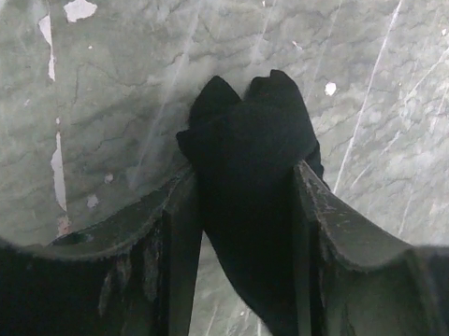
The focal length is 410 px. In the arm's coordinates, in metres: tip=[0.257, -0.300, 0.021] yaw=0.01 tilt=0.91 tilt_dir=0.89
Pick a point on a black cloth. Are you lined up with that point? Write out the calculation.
Black cloth: pixel (246, 138)
Going straight down, the gripper lands at: (247, 164)
Gap right in the picture ≈ -0.006 m
Gap up in the picture ≈ 0.012 m
Picture right, in the arm's axes = (cos(yaw), sin(yaw)) = (cos(0.01), sin(0.01)) = (1.000, 0.010)
Picture up, in the arm's axes = (-sin(yaw), cos(yaw)) = (-0.010, 1.000)
Move = gap right * picture right + gap up * picture up = -0.006 * (1.000, 0.010) + 0.012 * (-0.010, 1.000) = (-0.006, 0.012) m
Goal = tip + move = (0.257, -0.300) + (-0.006, 0.012) = (0.251, -0.288) m
Distance to move = sqrt((-0.006)^2 + 0.012^2) = 0.013 m
Lined up (within 0.02 m)? 0.013 < 0.02, so yes
